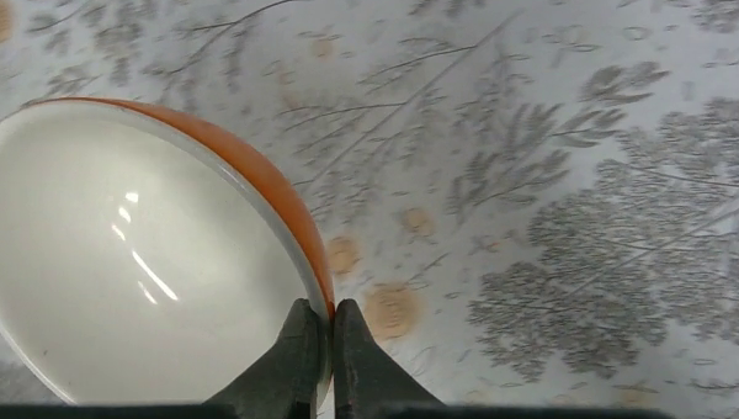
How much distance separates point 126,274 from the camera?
0.569 feet

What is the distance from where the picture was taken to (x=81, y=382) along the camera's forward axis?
0.169 m

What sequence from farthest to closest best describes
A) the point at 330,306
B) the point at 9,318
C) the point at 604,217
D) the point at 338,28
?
the point at 338,28, the point at 604,217, the point at 9,318, the point at 330,306

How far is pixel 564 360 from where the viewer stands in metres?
0.257

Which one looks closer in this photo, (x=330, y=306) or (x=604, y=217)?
(x=330, y=306)

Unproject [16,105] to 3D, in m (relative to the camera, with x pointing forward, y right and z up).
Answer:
(0.335, -0.231, 0.068)

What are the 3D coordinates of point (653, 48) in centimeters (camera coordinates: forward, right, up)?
(23.3, 11.7, 6.6)

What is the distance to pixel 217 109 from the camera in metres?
0.293

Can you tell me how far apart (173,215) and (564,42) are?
180 mm

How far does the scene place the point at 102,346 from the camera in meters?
0.172

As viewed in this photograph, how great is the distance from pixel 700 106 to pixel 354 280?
0.565 ft

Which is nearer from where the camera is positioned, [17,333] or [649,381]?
[17,333]

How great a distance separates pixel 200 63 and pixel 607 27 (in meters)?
0.201

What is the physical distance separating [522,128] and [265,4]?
144 millimetres

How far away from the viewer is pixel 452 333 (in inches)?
10.68

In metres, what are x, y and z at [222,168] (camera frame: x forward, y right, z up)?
(0.119, -0.033, 0.009)

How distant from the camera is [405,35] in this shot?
0.853 ft

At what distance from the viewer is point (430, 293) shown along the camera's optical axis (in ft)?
0.892

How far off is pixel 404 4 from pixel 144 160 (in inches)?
6.17

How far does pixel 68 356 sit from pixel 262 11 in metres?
0.193

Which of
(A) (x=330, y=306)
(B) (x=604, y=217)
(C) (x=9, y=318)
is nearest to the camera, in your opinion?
(A) (x=330, y=306)

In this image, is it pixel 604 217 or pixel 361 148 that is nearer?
pixel 604 217

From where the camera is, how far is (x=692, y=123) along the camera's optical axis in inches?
9.13
